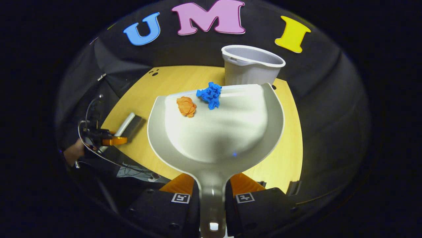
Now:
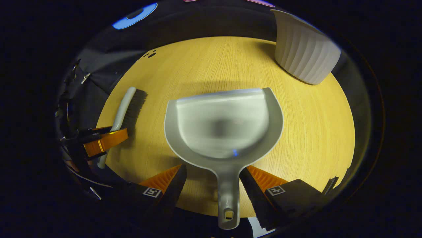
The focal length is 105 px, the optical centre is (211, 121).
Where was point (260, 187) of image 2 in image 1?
on the gripper
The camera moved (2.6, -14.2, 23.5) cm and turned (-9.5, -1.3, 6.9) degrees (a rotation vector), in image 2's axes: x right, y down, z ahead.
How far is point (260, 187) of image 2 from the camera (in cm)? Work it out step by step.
Match in image 1: it moves with the camera, so can't triangulate
Depth ≈ 7.7 cm
